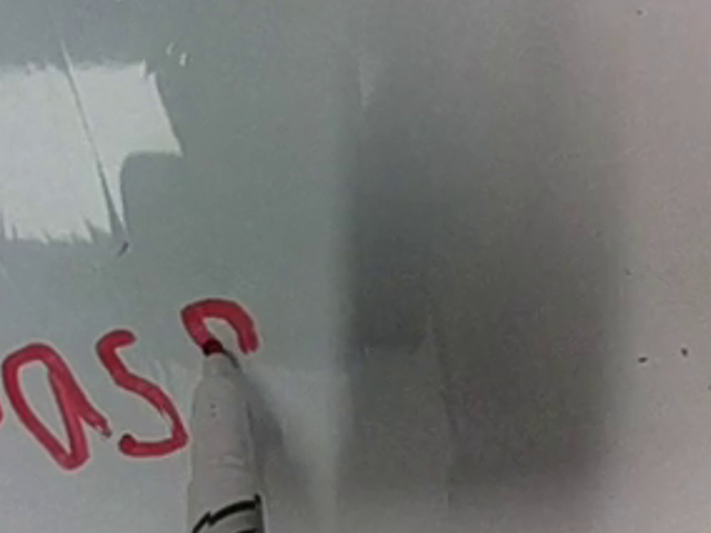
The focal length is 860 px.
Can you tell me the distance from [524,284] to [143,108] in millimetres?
68

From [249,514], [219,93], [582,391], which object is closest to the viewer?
[249,514]

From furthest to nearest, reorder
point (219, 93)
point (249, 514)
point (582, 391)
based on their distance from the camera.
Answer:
point (582, 391)
point (219, 93)
point (249, 514)

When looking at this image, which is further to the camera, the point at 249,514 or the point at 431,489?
the point at 431,489

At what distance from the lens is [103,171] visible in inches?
5.15

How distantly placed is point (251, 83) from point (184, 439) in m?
0.063

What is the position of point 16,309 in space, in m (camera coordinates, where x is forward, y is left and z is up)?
(0.137, 0.057, -0.008)

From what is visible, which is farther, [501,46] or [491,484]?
[491,484]

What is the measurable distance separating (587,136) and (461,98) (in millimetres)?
22

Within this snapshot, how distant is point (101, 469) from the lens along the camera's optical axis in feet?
0.487

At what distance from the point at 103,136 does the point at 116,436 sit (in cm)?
5.4

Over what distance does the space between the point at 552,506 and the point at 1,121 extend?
0.394 feet

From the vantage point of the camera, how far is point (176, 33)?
0.409 ft

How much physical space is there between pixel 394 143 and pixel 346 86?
0.012 meters

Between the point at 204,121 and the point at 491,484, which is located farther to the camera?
the point at 491,484

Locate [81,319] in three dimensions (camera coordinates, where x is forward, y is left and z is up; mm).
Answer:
(139, 45, -9)

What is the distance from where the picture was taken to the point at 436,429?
150 millimetres

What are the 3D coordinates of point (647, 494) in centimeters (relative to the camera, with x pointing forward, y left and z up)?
(16.0, -5.7, -4.5)

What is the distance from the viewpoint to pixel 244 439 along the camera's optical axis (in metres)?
0.132

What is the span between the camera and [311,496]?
0.153 meters

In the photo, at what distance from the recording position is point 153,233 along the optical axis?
13.5 centimetres

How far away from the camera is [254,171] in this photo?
0.133m

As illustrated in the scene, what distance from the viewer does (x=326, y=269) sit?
13.9 cm
